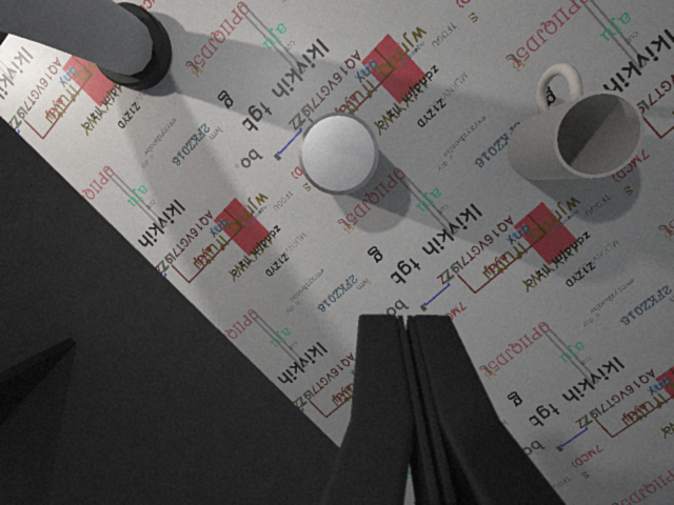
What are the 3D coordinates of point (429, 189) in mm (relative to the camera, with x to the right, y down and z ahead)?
(109, -74, 439)

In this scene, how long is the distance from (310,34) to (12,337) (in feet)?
5.82

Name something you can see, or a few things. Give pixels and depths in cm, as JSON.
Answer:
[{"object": "can", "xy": [338, 154], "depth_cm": 33.4}, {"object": "mug", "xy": [581, 135], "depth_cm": 38.9}]

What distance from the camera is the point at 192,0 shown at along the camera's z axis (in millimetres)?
426

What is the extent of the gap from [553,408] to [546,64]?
1.357 feet

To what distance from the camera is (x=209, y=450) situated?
1.50 m

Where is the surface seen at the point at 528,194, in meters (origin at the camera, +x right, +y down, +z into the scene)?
(0.222, -0.068, 0.429)

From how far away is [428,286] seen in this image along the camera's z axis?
1.507ft

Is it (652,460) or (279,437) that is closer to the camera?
(652,460)

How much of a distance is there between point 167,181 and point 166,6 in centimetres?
20.1

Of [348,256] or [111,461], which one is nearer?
[348,256]

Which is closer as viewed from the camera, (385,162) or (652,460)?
(385,162)

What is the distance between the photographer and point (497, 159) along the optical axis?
425mm

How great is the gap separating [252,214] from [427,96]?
250 mm

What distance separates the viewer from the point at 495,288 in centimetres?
45.2

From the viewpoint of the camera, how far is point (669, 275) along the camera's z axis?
429 mm

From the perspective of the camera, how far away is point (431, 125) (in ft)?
1.40

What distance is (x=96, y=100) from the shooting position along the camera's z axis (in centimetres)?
45.8
